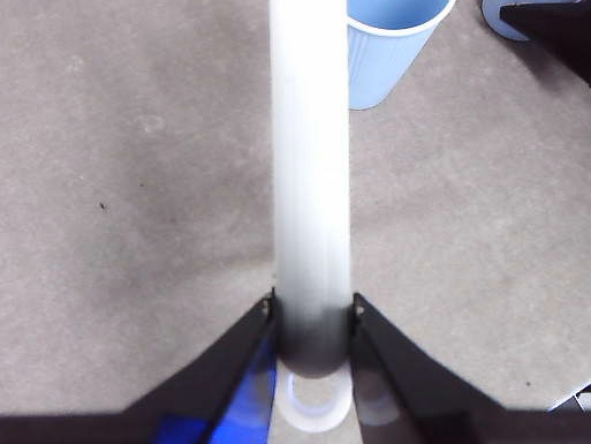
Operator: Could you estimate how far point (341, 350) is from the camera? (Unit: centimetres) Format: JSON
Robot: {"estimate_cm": 12.2}
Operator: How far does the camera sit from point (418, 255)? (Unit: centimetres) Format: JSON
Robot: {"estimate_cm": 34.9}
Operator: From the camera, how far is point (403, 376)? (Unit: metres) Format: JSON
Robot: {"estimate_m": 0.089}
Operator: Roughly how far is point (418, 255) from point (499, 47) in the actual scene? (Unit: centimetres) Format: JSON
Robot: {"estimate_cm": 18.2}
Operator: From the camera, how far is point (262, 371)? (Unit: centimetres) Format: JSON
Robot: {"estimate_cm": 11.0}
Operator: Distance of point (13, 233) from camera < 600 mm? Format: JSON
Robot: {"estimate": true}
